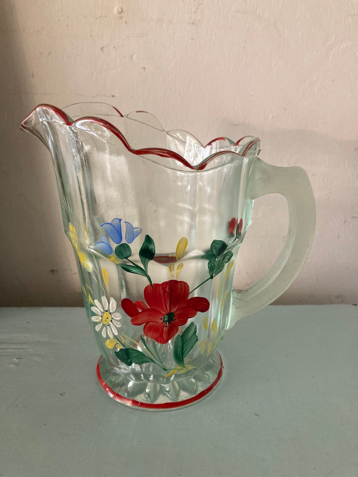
Width of the clear glass jug greater than 10 cm?
Answer: Yep.
Quick one: depth of the clear glass jug, in centimetres?
Answer: 35 cm, roughly.
Estimate the real-world distance between the scalloped rim at (142, 151) and the clear glass jug at (164, 244). Answer in centimetres.
Answer: About 6 cm.
